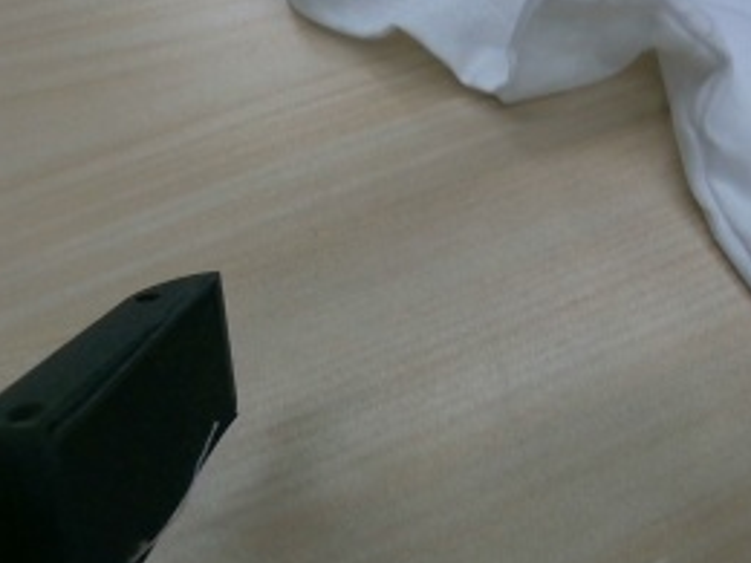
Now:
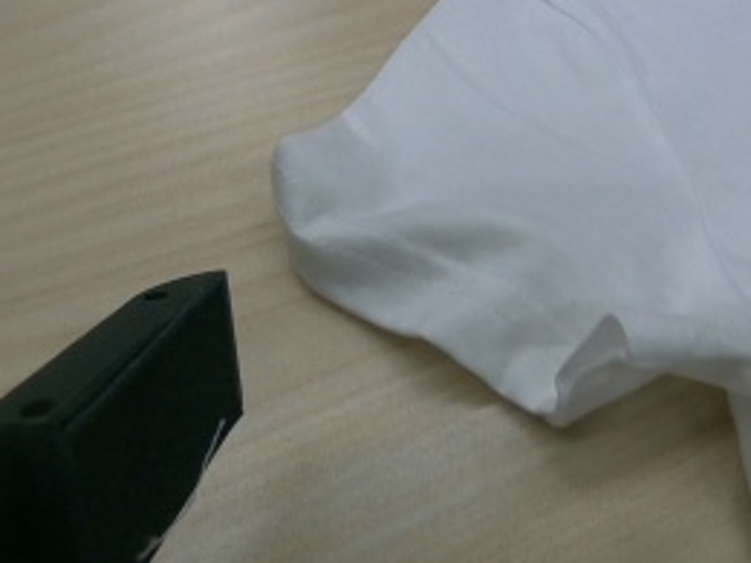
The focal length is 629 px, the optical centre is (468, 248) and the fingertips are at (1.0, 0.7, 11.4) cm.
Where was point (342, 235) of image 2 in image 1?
out of view
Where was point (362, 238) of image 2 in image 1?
out of view
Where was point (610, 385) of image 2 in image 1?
[552, 59]
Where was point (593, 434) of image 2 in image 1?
[544, 118]
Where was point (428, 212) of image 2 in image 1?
out of view
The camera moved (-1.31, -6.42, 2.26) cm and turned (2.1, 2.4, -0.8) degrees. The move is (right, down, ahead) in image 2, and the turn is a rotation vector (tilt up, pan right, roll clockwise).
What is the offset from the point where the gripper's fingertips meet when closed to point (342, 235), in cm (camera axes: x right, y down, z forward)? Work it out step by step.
Match in image 1: out of view, so can't triangulate
Depth ≈ 14.3 cm
Right of the camera = (x - centre x) * depth / focal length = (342 - 468) * 14.3 / 629 = -2.9 cm
Down from the camera = (y - centre y) * depth / focal length = (235 - 248) * 14.3 / 629 = -0.3 cm
From the fingertips = (right, down, depth) - fingertips = (-2.9, -0.3, 14.3) - (1.0, 0.7, 11.4) = (-3.9, -1.0, 2.9) cm
Is that point where the fingertips would close? no
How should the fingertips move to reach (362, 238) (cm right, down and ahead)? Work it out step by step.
Match in image 1: out of view, so can't triangulate
Depth ≈ 14.3 cm
Right of the camera = (x - centre x) * depth / focal length = (362 - 468) * 14.3 / 629 = -2.4 cm
Down from the camera = (y - centre y) * depth / focal length = (238 - 248) * 14.3 / 629 = -0.2 cm
From the fingertips = (right, down, depth) - fingertips = (-2.4, -0.2, 14.3) - (1.0, 0.7, 11.4) = (-3.4, -0.9, 2.9) cm
Is that point where the fingertips would close? no
